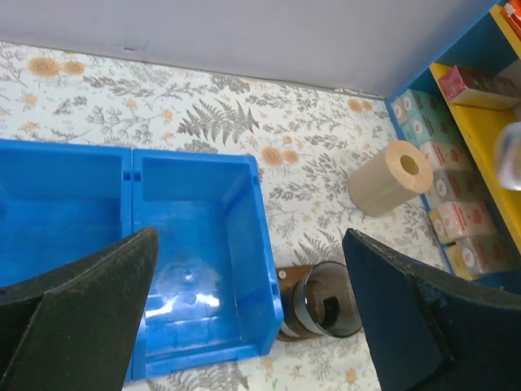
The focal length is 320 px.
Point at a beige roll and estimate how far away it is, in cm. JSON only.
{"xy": [396, 174], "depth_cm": 52.2}
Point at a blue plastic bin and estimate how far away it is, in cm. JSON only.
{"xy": [214, 309], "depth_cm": 42.7}
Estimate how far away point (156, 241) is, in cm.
15.0
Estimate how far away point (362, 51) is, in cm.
67.9
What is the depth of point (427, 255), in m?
0.622
